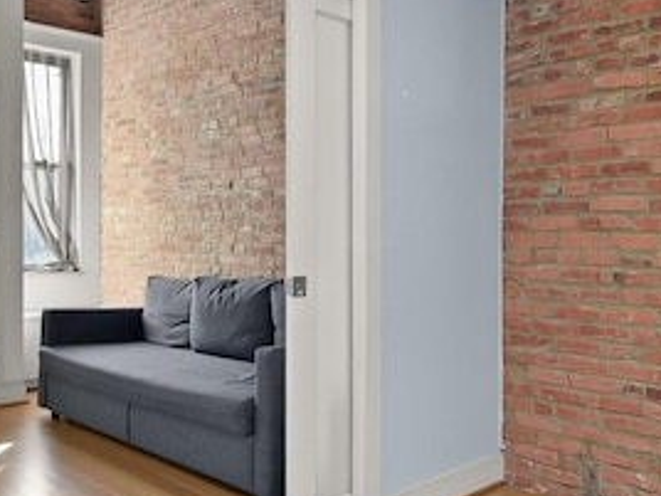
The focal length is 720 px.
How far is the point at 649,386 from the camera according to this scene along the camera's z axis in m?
3.18

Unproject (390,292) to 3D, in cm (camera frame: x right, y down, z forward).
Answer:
(26, 19, 313)

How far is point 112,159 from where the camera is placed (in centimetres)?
640

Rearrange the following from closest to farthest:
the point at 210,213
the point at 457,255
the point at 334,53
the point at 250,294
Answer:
1. the point at 334,53
2. the point at 457,255
3. the point at 250,294
4. the point at 210,213

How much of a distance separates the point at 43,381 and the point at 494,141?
337cm

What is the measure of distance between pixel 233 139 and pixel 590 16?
8.72ft

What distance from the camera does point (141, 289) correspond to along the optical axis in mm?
6095

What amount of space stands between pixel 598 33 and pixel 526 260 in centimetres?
111

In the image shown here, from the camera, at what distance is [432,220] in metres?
3.32

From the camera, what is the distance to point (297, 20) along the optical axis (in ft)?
9.04

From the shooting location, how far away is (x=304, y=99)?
277 centimetres

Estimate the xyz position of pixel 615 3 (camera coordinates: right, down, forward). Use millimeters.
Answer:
(1282, -1102, 3237)

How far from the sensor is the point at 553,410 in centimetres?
351

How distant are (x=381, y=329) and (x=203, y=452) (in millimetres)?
1203

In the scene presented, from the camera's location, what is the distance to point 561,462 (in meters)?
3.49

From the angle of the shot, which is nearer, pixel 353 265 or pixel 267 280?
pixel 353 265

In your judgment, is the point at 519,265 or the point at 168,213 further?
the point at 168,213

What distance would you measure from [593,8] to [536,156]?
28.4 inches

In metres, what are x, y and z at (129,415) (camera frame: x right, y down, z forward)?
(-1.13, 0.94, 4.08)

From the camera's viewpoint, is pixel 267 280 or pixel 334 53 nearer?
pixel 334 53

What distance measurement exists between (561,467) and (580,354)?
563mm

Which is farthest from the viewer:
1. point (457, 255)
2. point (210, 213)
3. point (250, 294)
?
point (210, 213)

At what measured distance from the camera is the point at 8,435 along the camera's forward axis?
15.0 ft
